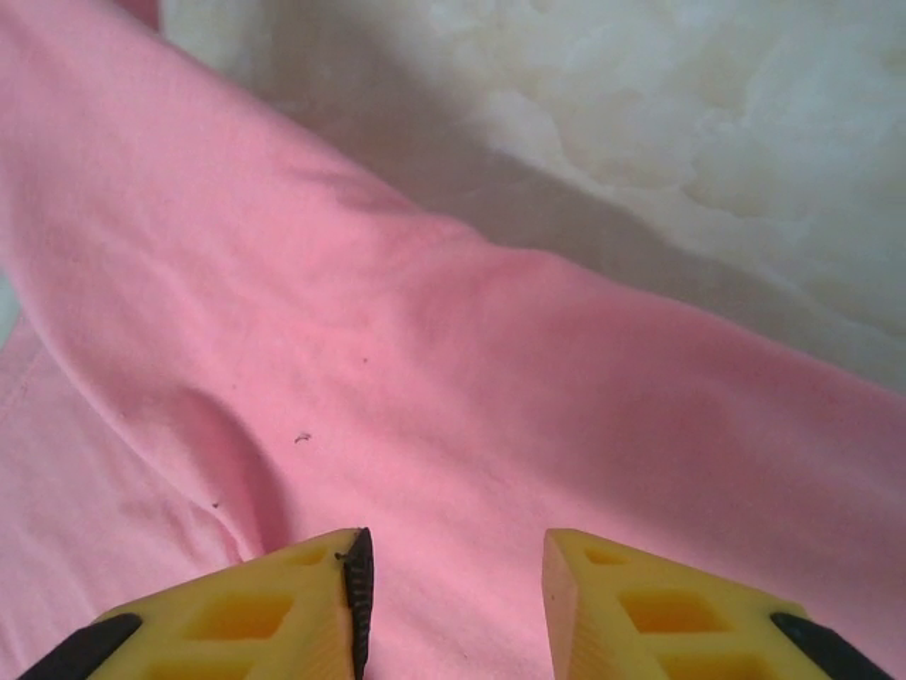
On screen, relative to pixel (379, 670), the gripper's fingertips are higher.
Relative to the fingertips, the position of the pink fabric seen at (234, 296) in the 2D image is higher.
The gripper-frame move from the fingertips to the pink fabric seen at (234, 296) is 69 mm left, 10 mm up and 95 mm forward.
